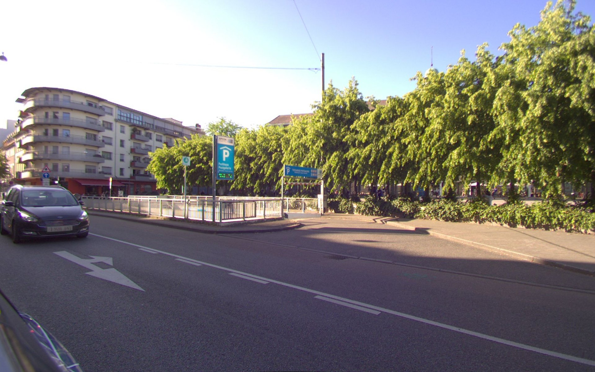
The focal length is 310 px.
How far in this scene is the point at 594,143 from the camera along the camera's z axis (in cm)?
1005

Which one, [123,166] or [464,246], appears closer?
[464,246]

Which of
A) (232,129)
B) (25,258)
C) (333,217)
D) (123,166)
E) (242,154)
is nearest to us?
(25,258)

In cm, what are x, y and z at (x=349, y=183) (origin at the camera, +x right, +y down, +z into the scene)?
(372, -13, 2030)

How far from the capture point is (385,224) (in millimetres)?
14850

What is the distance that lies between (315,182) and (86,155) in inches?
1628

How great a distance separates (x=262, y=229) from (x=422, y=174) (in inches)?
311

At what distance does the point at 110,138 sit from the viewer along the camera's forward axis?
5957 centimetres

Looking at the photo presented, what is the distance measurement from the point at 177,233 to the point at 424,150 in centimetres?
1170

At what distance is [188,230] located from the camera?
13.1m

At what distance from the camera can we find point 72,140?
170 feet

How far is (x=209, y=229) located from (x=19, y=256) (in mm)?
6331

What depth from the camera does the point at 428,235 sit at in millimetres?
11014

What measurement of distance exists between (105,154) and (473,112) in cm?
6331

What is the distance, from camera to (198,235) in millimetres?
11657

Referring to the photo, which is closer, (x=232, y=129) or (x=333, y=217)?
(x=333, y=217)

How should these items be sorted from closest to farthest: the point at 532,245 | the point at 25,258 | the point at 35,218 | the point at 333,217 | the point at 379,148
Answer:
the point at 25,258, the point at 532,245, the point at 35,218, the point at 379,148, the point at 333,217

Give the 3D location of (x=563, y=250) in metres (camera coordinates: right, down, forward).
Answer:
(6.76, 1.60, 7.71)

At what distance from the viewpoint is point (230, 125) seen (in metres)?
53.8

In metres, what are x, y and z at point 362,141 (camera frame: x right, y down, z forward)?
(4.08, -2.51, 18.23)

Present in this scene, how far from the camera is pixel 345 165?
64.3 ft

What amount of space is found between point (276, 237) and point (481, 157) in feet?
29.5

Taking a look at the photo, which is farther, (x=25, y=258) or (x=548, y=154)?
(x=548, y=154)
